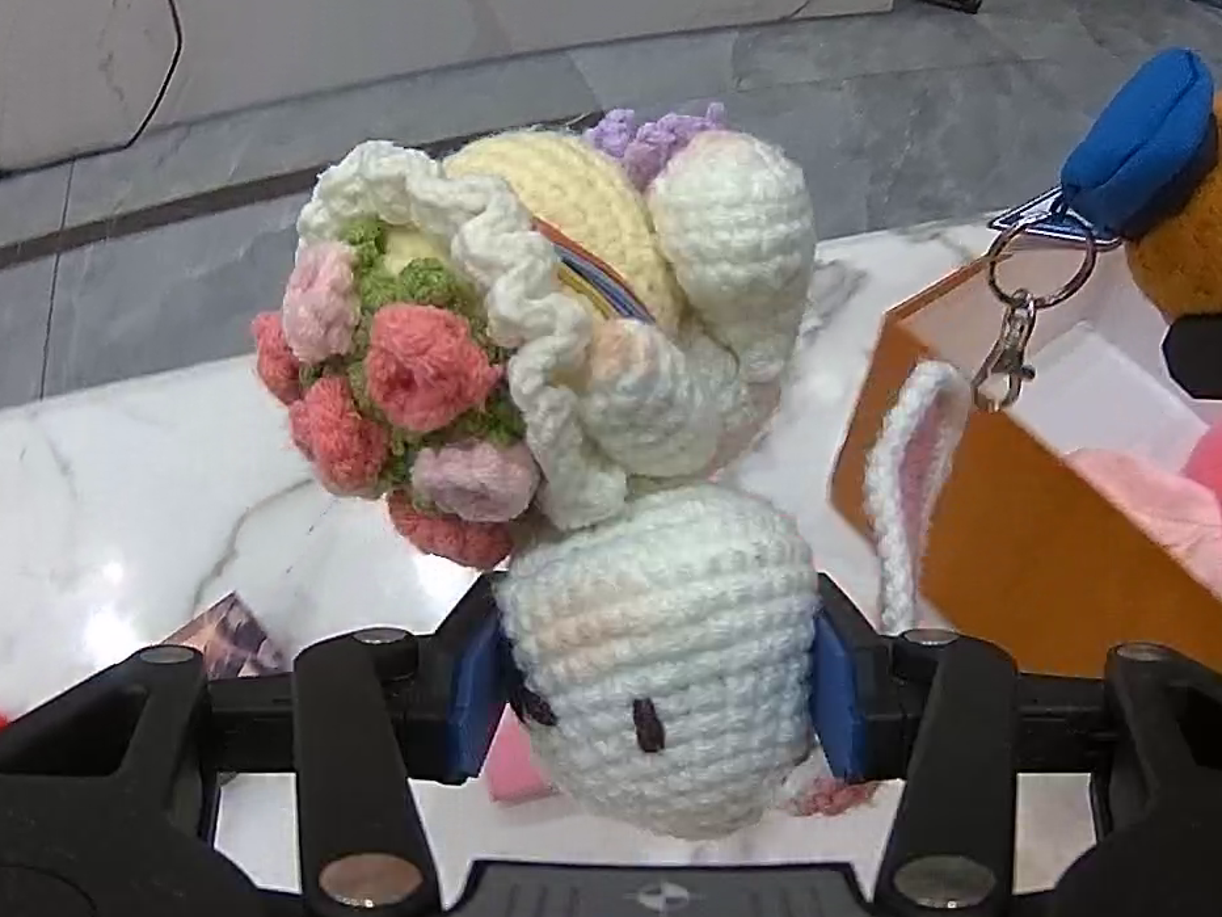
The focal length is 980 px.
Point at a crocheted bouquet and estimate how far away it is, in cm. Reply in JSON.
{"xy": [521, 341], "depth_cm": 11.6}
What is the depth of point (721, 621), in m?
0.120
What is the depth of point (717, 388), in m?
0.138
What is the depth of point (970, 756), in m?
0.078
